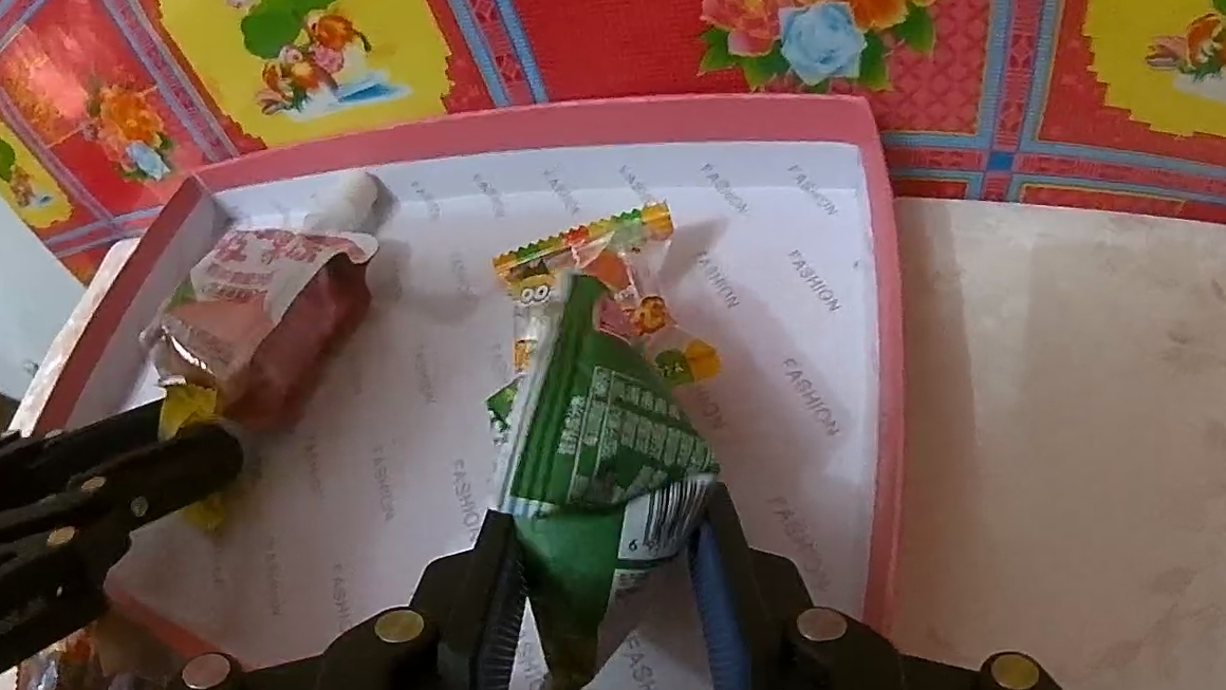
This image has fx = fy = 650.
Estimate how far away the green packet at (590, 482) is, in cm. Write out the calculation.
True size ≈ 3.7 cm
Edges: (499, 501), (713, 457)
Size in pixels = √((713 − 499)² + (501 − 457)²) = 218 px
Depth = focal length × true size / size in pixels = 650 × 3.7 / 218 = 11.0 cm
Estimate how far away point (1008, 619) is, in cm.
10.8
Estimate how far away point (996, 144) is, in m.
0.164
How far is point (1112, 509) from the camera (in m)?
0.112
